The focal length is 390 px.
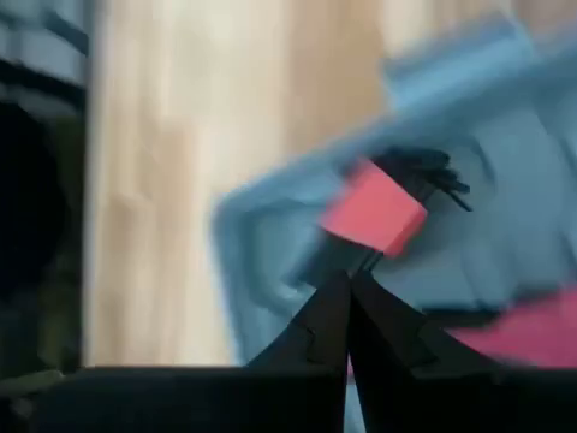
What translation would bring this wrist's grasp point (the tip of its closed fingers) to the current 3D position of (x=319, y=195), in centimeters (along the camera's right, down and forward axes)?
(-0.3, -2.8, 4.8)

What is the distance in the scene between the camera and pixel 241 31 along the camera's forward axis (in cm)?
19.1

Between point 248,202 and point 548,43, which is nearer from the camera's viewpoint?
point 548,43

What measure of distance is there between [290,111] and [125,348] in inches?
6.11

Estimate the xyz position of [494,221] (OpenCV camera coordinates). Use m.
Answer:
(0.067, 0.002, 0.123)

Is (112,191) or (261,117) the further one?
(112,191)

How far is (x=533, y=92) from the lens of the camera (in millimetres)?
121

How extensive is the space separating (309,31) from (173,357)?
16.8cm

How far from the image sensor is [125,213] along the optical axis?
226 mm

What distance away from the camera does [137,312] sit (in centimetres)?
21.4

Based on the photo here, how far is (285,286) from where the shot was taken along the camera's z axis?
0.537 ft

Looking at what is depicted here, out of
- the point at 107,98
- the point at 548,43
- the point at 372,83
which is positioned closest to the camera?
the point at 548,43

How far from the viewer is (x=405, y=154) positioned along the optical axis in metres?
0.141

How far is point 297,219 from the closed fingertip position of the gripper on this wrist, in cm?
5.9

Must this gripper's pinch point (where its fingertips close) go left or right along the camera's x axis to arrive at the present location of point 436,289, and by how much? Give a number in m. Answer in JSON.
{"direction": "right", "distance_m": 0.035}

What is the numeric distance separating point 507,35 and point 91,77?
240 millimetres

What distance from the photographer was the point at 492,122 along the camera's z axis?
12.7 cm

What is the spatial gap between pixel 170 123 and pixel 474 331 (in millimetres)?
176

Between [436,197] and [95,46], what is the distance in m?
0.239

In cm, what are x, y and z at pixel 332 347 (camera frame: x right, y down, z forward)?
(0.7, 2.1, 6.3)

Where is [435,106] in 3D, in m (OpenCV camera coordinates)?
(0.052, -0.039, 0.136)

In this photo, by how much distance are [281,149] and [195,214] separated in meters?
0.057

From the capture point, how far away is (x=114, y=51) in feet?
0.803

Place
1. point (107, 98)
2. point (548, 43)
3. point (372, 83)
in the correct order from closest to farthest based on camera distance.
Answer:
point (548, 43), point (372, 83), point (107, 98)

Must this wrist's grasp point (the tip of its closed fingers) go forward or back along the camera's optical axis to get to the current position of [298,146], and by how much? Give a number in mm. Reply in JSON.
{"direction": "forward", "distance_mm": 60}

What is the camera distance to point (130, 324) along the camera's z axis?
21.6cm

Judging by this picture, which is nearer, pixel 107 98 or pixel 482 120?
pixel 482 120
